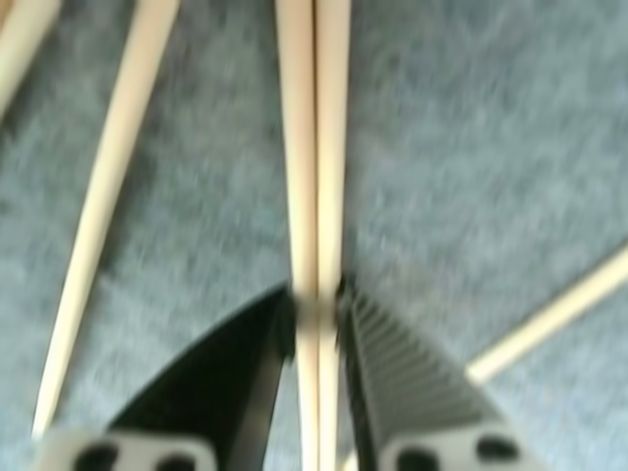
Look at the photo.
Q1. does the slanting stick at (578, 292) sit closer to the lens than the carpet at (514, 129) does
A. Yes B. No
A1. B

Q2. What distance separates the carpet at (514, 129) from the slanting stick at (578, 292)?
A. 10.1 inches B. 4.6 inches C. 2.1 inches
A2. C

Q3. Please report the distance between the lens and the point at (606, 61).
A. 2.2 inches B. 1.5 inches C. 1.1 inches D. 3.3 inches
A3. D

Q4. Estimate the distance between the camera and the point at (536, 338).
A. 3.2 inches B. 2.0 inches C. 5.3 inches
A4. C

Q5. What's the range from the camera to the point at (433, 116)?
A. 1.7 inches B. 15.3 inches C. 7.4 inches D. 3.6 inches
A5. D

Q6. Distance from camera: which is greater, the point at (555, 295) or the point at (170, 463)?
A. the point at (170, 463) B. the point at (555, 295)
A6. B

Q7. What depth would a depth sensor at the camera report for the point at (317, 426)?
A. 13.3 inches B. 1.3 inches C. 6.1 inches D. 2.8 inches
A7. C

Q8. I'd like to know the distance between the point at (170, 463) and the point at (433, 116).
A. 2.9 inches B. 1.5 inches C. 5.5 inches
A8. A

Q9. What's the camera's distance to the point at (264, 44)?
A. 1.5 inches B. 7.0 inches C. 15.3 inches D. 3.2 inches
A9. D

